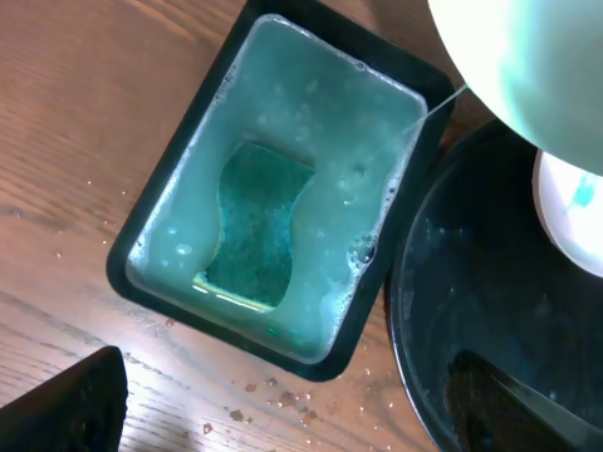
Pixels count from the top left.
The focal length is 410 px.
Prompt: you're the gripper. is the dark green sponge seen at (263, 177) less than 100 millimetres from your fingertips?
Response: no

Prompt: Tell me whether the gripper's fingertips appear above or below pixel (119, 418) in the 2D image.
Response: above

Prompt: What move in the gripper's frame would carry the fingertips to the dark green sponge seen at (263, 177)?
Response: 19 millimetres to the left, then 36 millimetres down, then 239 millimetres forward

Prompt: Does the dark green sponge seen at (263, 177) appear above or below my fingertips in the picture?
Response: above

